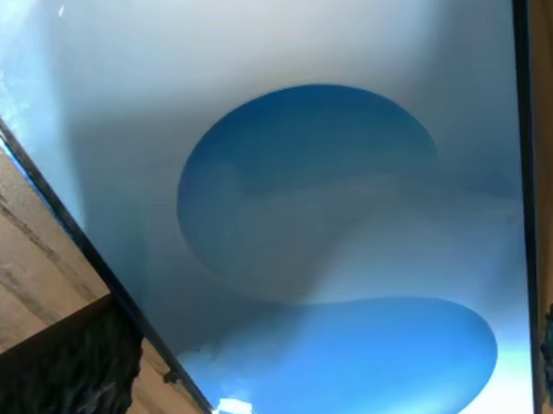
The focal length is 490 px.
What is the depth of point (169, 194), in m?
0.075
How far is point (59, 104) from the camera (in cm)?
6.7
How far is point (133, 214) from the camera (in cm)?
7.6
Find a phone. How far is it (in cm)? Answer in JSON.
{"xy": [229, 47], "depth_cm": 6.6}
